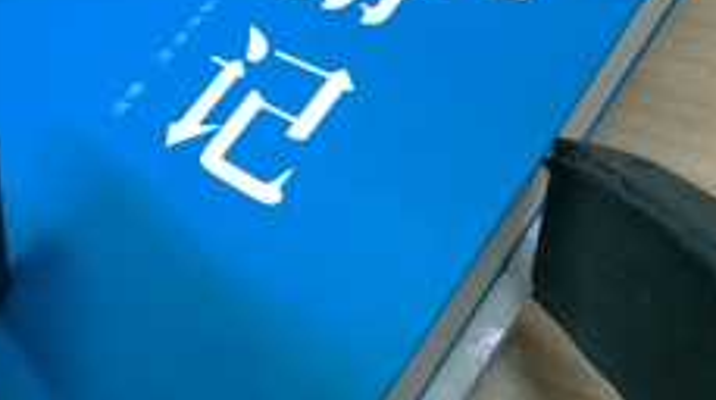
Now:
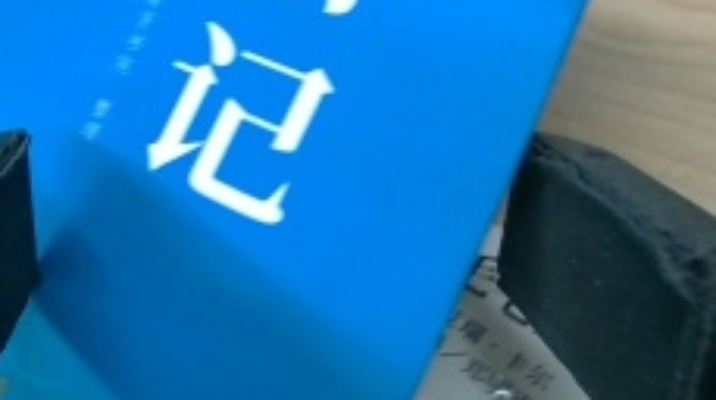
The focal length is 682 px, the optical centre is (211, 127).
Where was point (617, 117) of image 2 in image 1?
hidden
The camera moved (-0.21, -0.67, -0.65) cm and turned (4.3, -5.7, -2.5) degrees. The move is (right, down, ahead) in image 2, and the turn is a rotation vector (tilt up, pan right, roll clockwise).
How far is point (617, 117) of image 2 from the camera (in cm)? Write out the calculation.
Same point in image 1: hidden, so can't triangulate
Depth ≈ 14.3 cm
